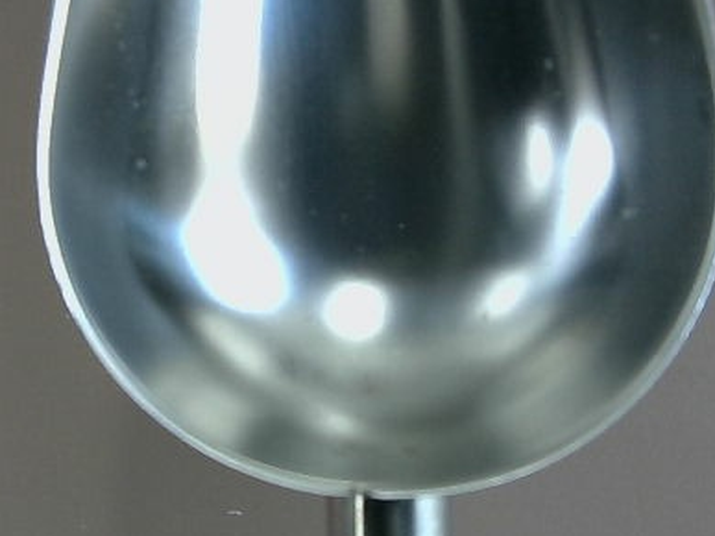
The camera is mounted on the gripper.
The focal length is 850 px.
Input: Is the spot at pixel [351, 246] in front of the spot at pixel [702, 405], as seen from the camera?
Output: Yes.
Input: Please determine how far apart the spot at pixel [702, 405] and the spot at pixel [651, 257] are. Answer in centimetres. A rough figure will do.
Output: 19
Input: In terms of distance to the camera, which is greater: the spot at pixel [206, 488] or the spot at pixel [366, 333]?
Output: spot at pixel [206, 488]
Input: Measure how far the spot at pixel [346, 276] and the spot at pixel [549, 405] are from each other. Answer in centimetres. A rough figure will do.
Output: 4
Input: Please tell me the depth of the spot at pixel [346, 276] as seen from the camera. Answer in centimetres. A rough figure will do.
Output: 13
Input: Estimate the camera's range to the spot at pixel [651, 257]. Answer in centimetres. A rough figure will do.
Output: 13
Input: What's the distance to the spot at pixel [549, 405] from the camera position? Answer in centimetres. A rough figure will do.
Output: 13
